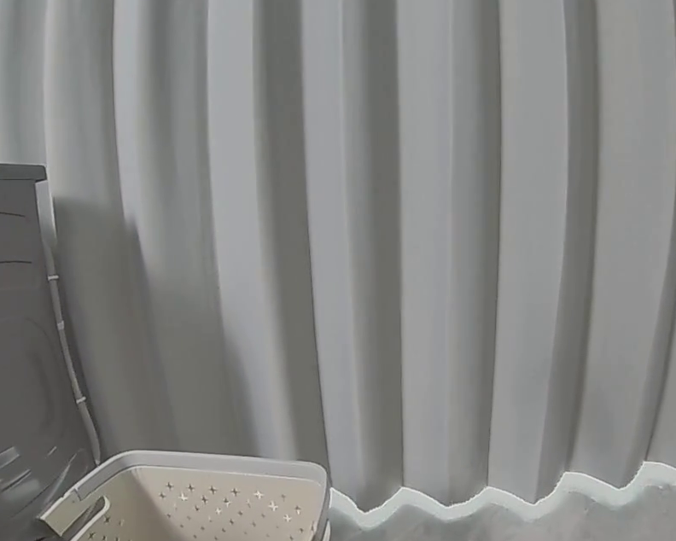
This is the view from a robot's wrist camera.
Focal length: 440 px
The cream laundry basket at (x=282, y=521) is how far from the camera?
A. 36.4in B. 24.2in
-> B
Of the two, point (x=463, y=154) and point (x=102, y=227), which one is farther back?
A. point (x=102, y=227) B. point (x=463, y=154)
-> A
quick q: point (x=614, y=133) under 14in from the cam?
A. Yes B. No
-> B
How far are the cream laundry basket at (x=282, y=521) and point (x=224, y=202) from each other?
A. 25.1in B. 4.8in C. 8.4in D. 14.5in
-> A
